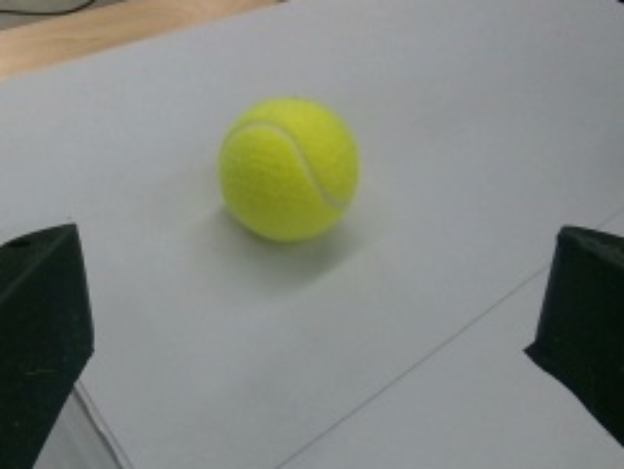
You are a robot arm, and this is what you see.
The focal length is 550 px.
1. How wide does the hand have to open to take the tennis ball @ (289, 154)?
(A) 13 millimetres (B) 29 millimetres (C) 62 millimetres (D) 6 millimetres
(C)
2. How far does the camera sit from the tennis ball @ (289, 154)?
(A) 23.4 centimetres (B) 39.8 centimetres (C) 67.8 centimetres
(A)
